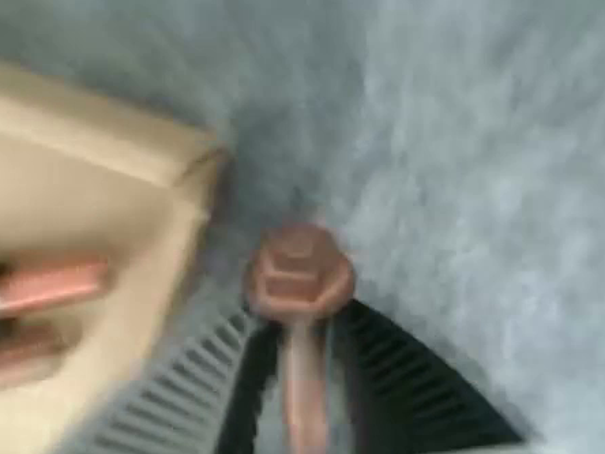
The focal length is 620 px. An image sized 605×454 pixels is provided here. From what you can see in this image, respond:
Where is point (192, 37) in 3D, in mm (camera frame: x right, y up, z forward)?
(-20, 34, 110)

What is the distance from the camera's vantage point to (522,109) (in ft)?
0.377

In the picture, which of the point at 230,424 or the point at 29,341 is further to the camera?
the point at 29,341

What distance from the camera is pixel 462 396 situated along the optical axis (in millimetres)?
93

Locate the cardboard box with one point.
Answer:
(76,152)

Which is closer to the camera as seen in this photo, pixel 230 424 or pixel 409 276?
pixel 230 424

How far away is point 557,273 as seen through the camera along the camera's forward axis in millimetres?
132

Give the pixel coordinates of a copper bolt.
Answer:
[303, 277]

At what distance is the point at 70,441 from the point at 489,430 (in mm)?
57

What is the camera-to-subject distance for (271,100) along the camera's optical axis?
0.379 feet

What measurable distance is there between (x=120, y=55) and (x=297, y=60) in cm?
3.2

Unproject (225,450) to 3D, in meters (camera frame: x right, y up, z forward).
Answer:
(-0.011, -0.032, 0.090)

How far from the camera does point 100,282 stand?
127 mm

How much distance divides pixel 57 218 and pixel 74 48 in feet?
0.114

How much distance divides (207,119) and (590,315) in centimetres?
9.4

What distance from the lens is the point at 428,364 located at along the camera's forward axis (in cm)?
10.0

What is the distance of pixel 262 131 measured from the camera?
119mm

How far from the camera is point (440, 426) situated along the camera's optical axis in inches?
3.46
